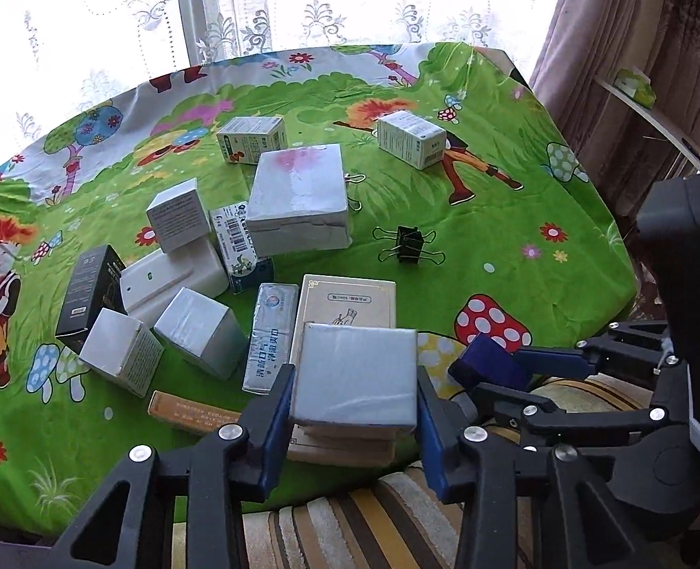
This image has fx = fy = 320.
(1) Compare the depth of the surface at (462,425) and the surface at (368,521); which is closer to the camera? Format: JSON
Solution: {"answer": "surface at (462,425)"}
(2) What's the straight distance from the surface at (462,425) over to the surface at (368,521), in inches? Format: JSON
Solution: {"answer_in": 3.2}
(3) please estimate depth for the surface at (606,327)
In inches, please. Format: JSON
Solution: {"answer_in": 8.7}
